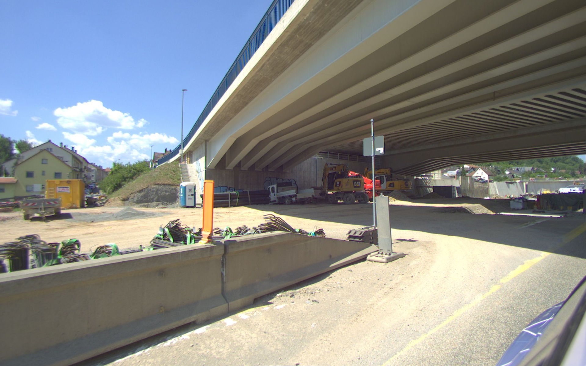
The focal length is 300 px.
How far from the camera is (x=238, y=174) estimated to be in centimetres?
3342

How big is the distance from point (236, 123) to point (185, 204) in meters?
9.76

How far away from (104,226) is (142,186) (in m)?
17.4

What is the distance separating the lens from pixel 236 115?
21831 mm

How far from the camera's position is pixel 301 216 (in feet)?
57.7

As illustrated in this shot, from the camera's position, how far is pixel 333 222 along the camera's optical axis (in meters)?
13.9

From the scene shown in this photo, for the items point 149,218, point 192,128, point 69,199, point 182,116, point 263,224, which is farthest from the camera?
point 182,116

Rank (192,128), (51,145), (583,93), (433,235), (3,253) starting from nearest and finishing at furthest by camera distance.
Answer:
(433,235)
(3,253)
(583,93)
(192,128)
(51,145)

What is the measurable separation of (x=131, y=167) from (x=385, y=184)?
5477 centimetres

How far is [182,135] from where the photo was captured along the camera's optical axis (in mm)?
39637

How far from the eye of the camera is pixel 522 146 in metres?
32.6

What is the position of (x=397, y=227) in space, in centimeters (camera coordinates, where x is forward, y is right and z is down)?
(1072, 383, 163)

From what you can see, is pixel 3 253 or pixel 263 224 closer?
pixel 3 253

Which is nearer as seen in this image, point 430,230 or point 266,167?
point 430,230

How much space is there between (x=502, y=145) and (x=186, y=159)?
126ft

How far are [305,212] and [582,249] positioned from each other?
15434 mm

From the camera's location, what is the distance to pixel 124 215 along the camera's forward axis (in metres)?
18.3

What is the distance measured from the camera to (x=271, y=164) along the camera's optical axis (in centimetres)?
3629

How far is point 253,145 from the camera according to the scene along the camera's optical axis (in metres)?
31.1

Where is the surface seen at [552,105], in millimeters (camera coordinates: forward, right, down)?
(22289, 19366, -5246)

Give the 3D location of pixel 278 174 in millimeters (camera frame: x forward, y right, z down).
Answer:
(36965, -1264, -524)

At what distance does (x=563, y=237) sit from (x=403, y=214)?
8.78 metres

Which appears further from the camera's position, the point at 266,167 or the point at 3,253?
the point at 266,167
